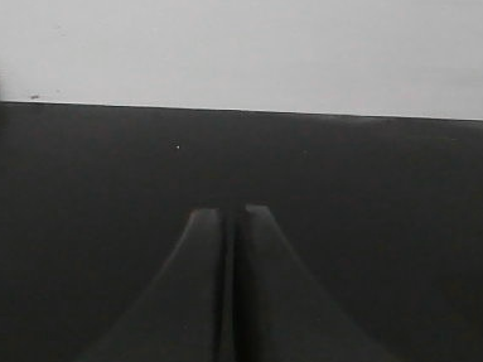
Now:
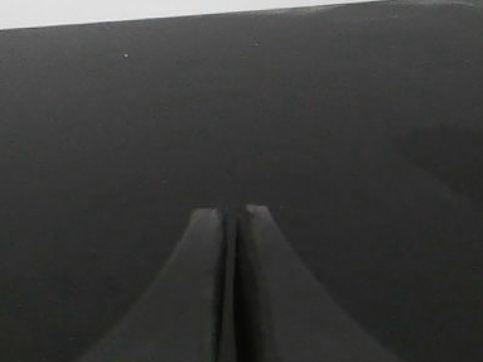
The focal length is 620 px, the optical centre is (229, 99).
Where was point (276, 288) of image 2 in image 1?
on the gripper
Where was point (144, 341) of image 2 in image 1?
on the gripper
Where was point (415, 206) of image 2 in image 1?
[455, 361]
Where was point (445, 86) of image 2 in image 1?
out of view
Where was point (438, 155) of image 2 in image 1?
[481, 305]
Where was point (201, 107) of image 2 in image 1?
[246, 215]
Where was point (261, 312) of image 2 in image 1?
on the gripper
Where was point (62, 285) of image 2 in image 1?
out of view
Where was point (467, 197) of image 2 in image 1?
out of view
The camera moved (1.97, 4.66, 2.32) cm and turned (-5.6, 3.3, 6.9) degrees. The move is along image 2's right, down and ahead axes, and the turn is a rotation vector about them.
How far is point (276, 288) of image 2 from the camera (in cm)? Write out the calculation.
Same point in image 1: it moves with the camera, so can't triangulate
Estimated depth ≈ 8.8 cm
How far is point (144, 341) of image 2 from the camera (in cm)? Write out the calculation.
Same point in image 1: it moves with the camera, so can't triangulate
Estimated depth ≈ 7.6 cm
